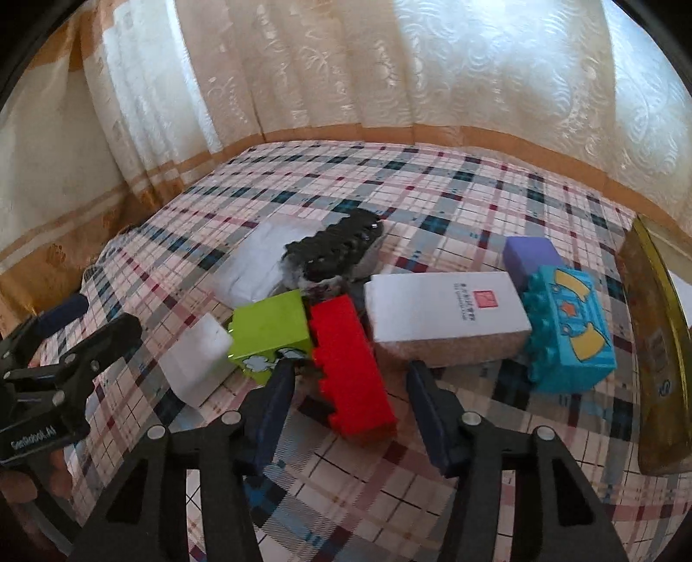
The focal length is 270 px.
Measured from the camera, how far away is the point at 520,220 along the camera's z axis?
0.635 feet

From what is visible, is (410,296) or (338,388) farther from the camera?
(410,296)

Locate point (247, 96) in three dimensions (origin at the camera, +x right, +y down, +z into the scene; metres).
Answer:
(-0.196, -0.388, 0.374)

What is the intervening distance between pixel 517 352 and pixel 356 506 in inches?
4.18

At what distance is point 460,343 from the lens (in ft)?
0.363

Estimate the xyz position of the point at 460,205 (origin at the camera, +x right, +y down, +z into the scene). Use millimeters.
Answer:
(101, -84, 216)

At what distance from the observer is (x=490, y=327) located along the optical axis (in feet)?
0.352

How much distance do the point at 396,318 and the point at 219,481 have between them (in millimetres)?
95

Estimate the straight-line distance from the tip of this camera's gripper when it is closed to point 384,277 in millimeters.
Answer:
50

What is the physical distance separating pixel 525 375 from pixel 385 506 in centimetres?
9.4

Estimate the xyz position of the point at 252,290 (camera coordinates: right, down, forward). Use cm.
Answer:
(-5.7, -0.5, 15.1)

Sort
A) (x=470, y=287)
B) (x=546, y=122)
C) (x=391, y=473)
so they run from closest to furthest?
(x=391, y=473) → (x=470, y=287) → (x=546, y=122)

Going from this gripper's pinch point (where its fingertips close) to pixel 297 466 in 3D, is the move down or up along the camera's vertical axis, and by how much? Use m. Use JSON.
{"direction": "down", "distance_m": 0.041}

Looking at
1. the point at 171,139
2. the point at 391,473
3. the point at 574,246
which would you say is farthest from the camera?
the point at 171,139

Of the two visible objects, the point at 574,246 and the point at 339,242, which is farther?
the point at 574,246

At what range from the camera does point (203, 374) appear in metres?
0.123

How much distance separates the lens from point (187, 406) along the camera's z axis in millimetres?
128

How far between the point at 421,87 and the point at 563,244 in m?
0.256

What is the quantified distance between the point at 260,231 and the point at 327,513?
18.5 centimetres

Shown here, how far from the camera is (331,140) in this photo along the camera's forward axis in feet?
1.280

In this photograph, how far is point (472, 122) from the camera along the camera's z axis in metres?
0.275

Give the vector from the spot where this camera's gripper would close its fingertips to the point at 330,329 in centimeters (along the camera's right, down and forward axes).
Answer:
(-0.9, -2.3, -1.4)

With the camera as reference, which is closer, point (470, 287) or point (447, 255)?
point (470, 287)

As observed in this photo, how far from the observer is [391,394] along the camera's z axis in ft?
0.399

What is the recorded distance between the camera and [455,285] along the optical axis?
4.94 inches

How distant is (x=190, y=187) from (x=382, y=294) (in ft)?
1.457

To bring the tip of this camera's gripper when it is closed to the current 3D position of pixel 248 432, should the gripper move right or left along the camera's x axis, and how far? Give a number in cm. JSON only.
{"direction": "left", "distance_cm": 3.1}
